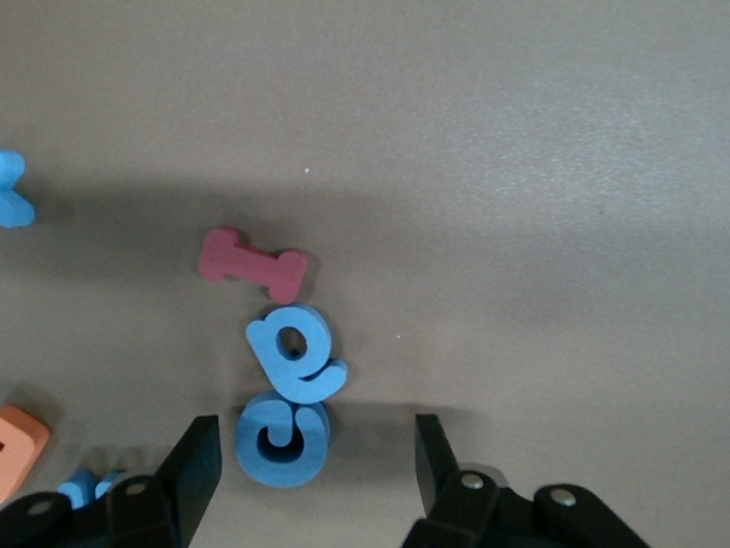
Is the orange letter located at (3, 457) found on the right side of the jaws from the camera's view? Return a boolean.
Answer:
false
